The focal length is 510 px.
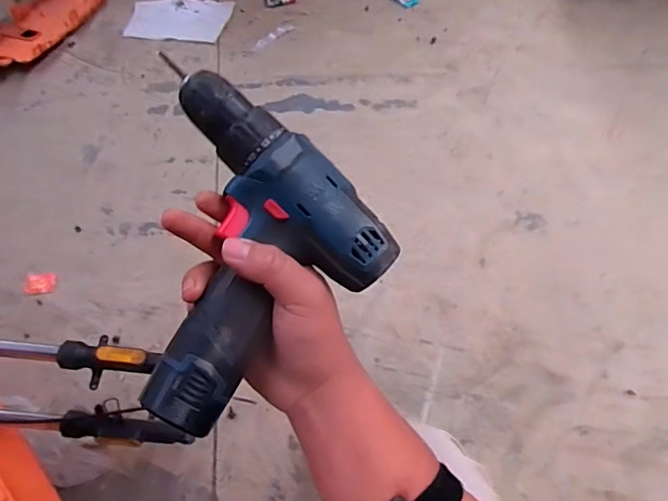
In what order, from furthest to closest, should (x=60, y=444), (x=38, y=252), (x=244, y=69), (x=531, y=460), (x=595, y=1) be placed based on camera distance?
(x=595, y=1) → (x=244, y=69) → (x=38, y=252) → (x=531, y=460) → (x=60, y=444)

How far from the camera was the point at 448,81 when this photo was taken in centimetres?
147.5

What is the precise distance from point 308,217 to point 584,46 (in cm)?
156.7

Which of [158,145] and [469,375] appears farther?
[158,145]

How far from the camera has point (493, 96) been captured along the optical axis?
144.9 cm

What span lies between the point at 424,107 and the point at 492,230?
420mm

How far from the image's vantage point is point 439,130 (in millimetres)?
1348

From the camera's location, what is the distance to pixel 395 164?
1.261 m

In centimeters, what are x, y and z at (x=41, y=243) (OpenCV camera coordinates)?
(-60.0, -1.5, 101.6)

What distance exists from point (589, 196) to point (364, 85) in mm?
652

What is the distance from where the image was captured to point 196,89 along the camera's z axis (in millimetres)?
330

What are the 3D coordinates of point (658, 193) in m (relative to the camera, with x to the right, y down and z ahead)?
(0.744, -0.132, 1.224)

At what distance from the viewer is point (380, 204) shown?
1168 mm

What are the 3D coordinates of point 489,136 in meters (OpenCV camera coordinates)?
(0.402, -0.295, 1.353)

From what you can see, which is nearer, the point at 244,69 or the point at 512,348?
the point at 512,348

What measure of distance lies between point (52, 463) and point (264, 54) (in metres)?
1.216

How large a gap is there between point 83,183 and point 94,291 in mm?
296

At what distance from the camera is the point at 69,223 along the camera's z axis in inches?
42.60

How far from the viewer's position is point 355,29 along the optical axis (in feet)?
5.237

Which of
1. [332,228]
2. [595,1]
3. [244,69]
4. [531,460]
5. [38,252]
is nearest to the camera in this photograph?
[332,228]

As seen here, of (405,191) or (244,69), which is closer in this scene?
(405,191)

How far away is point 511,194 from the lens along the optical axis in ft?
4.094

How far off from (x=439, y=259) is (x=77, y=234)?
2.593 ft
